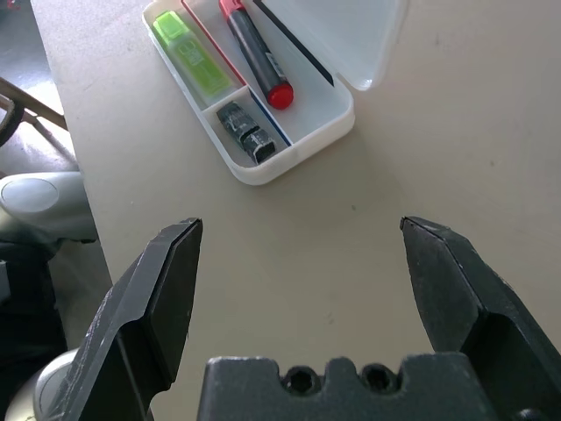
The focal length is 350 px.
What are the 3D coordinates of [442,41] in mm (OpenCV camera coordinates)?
(114, -115, 234)

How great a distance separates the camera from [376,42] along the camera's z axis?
17.6 centimetres

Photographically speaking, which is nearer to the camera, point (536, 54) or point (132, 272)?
point (132, 272)

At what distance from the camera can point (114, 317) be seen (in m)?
0.076

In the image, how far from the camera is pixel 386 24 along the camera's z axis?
0.543ft

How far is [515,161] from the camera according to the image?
188mm

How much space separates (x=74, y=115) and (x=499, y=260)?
312 mm

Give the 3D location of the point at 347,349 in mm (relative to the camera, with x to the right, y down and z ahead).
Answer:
(35, 68, 168)

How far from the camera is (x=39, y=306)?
1.137 feet

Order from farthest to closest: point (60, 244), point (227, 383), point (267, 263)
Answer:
point (60, 244)
point (267, 263)
point (227, 383)

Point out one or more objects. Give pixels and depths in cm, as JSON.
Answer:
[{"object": "lime-green highlighter", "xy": [191, 53], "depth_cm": 26.0}, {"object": "red-capped black marker", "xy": [254, 53], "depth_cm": 24.3}]

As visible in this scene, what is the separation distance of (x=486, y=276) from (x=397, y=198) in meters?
0.114

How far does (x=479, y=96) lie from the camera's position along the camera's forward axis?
210mm

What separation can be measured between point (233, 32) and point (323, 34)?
0.080 metres

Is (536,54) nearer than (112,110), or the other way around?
(536,54)

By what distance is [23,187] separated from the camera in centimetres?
40.9

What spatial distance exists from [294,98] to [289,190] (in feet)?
0.218

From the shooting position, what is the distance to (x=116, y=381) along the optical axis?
7.0 centimetres
